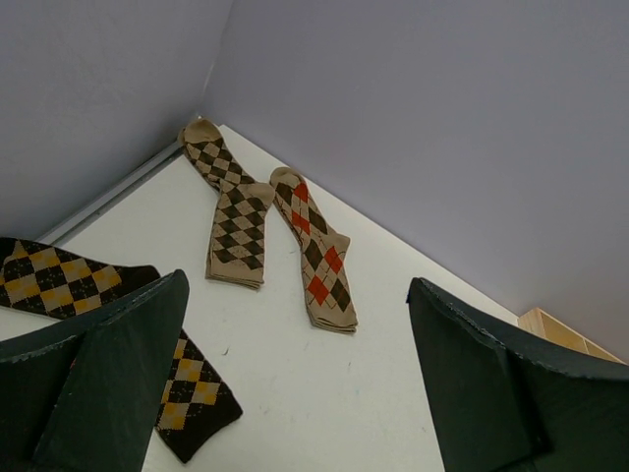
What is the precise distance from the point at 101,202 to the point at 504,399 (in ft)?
1.804

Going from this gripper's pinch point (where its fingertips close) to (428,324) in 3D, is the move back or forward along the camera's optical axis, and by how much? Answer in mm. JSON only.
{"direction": "back", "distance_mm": 24}

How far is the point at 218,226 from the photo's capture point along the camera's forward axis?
54.3cm

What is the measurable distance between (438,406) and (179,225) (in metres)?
0.470

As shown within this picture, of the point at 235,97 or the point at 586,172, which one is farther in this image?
the point at 235,97

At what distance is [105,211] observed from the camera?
1.597 ft

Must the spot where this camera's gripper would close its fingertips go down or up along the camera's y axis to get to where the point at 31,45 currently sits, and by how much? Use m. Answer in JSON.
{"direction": "up", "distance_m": 0.174}

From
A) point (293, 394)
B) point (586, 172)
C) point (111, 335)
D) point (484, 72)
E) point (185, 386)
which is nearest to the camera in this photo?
point (111, 335)

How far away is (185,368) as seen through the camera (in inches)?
15.74

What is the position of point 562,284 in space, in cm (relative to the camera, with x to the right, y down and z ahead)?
(46.0, 8.5, 70.2)

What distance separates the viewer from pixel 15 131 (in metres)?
0.340

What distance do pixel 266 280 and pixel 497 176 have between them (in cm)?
40.8

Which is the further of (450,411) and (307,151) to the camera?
(307,151)

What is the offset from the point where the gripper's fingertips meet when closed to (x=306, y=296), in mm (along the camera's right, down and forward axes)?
(-4, 64, 395)

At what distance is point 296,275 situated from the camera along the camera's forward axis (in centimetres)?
56.5

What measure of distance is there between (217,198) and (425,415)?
16.86 inches

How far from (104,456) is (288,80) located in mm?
627

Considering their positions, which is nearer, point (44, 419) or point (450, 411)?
point (44, 419)

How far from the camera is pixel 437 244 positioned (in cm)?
73.5

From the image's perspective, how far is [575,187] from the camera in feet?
1.950

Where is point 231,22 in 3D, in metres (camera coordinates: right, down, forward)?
(-0.130, -0.344, 0.607)

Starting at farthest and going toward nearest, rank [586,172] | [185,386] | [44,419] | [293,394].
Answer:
[586,172] > [293,394] > [185,386] > [44,419]

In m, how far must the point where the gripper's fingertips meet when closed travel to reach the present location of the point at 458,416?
0.072

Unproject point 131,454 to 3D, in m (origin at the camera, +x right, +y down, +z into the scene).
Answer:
(-0.050, 0.060, 0.106)

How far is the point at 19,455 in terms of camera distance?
0.229 ft

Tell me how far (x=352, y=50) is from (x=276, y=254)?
32.7cm

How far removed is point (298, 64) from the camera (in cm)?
61.5
